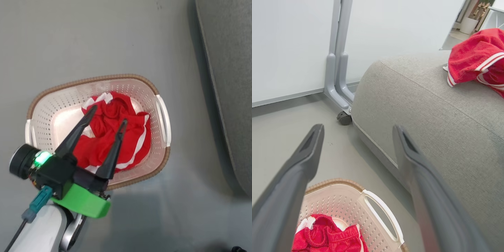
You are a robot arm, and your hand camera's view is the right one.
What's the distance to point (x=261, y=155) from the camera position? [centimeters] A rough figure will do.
about 50 centimeters
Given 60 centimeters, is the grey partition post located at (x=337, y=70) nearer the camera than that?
no
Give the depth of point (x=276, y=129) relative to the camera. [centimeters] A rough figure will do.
about 59 centimeters
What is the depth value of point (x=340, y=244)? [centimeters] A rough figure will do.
about 34 centimeters
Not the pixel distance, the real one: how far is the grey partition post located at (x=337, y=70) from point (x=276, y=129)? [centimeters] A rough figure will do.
about 36 centimeters
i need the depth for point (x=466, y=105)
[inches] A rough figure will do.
about 15 inches
